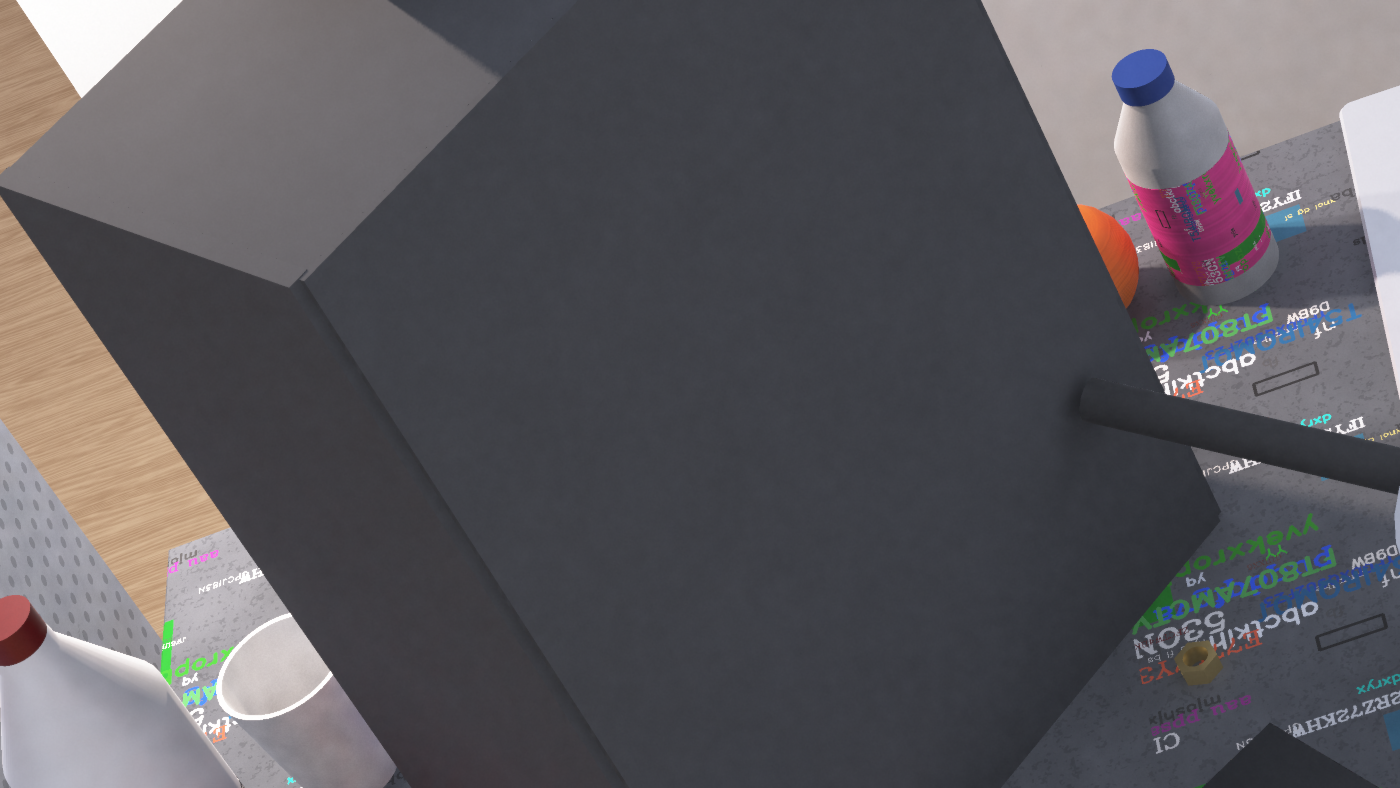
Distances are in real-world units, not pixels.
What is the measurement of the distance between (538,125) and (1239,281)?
1.972ft

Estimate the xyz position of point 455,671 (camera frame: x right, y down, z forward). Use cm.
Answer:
(-11.0, 12.5, 181.7)

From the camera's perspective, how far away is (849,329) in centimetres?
182.0

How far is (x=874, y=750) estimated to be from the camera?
1899 millimetres

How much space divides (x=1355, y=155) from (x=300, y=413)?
72.3cm

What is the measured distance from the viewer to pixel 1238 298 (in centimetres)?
215.3

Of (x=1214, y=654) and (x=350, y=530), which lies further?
(x=1214, y=654)

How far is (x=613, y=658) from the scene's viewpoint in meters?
1.766

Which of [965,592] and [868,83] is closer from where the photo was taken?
[868,83]

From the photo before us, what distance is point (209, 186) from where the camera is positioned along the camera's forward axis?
1676 millimetres

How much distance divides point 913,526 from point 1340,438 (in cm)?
20.2

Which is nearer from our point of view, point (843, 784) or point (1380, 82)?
point (843, 784)

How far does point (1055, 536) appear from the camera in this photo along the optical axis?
1.954 meters

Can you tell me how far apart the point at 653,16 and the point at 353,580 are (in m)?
0.305

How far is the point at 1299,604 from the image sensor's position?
77.80 inches

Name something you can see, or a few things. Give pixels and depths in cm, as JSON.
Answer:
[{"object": "cup", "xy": [300, 710], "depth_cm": 209.3}, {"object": "nut", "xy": [1193, 657], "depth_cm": 197.4}]

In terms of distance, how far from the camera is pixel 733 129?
174.1 centimetres

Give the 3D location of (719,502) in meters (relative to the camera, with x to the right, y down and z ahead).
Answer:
(0.009, 0.048, 1.789)
